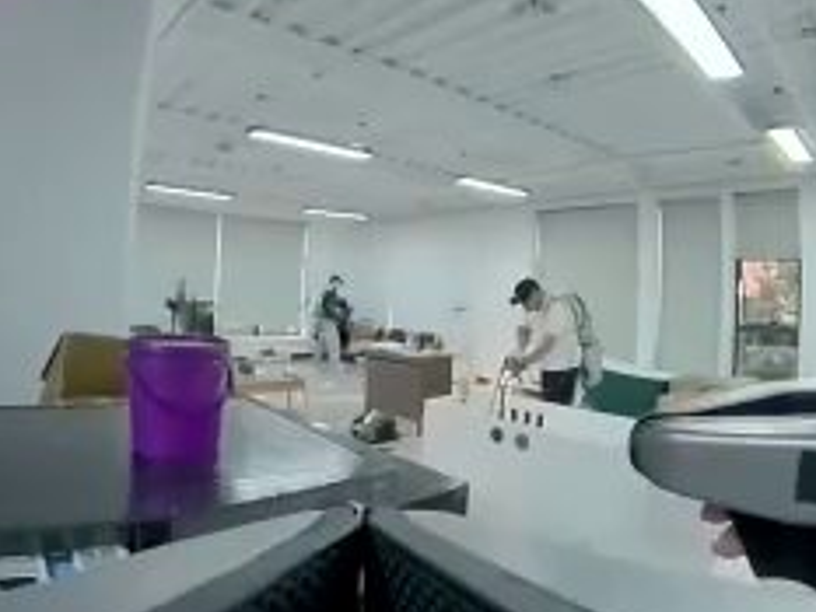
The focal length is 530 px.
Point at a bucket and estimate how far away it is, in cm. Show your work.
Position in the image: (180, 375)
Edges: (131, 402), (225, 402)
Apparent size = 225 - 131 = 94 px
Physical size ≈ 14.0 cm
Distance = focal length × physical size / apparent size = 530 × 14.0 / 94 = 78.9 cm
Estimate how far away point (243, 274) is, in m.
6.307
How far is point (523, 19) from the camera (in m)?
2.759
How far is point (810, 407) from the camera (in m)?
0.175
